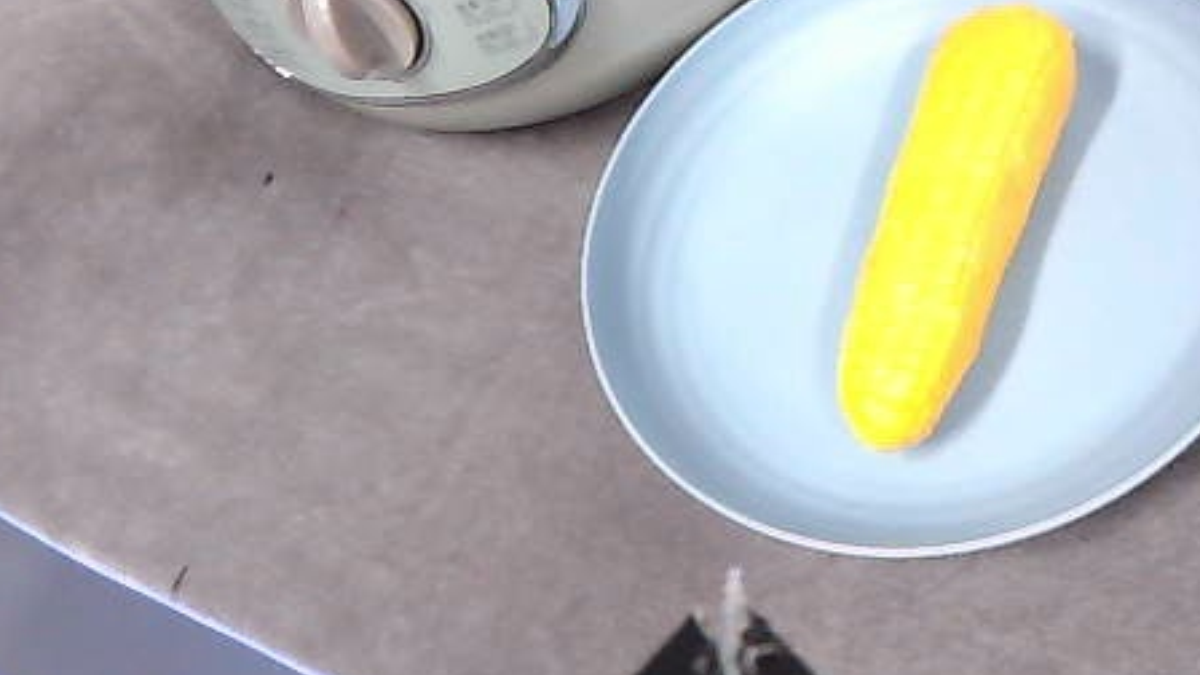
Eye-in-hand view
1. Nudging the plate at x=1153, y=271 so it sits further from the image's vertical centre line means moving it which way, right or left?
right
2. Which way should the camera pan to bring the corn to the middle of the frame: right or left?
right
